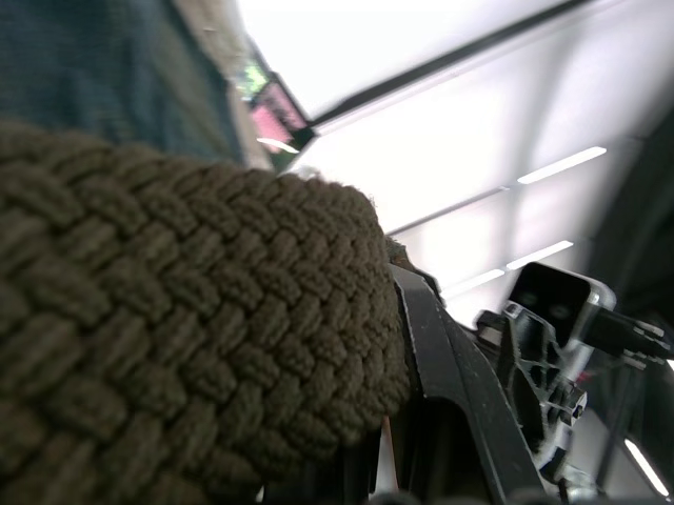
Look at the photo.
How far back from the lens is the point at [269, 193]? I need it in millimeters. Tell me briefly. The point at [269, 193] sits 64 millimetres from the camera.
What depth would a depth sensor at the camera report for the point at [603, 301]? I need it in millimeters. Answer in a sentence. From the viewpoint of this photo, the point at [603, 301] is 225 millimetres away.
Work out how far the point at [269, 193] is from the point at [450, 428]. I need it in millimeters. Answer in a sentence. Between the point at [269, 193] and the point at [450, 428], the distance is 45 millimetres.
Depth check: which is nearer the camera, the point at [450, 428] or the point at [573, 277]? Answer in a sentence. Of the point at [450, 428] and the point at [573, 277], nearest the camera position is the point at [450, 428].
What's the z-distance of the point at [388, 296] from the camera? I need it in millimeters. Answer in a sentence. In this image, the depth of the point at [388, 296] is roughly 70 millimetres.
Depth estimate for the point at [349, 339], please. I need it in millimeters. Answer in a sentence. The estimated depth of the point at [349, 339] from the camera is 61 millimetres.
What depth does the camera see the point at [252, 239] at? I need it in millimeters. Answer in a sentence. From where the picture was taken, the point at [252, 239] is about 60 millimetres away.
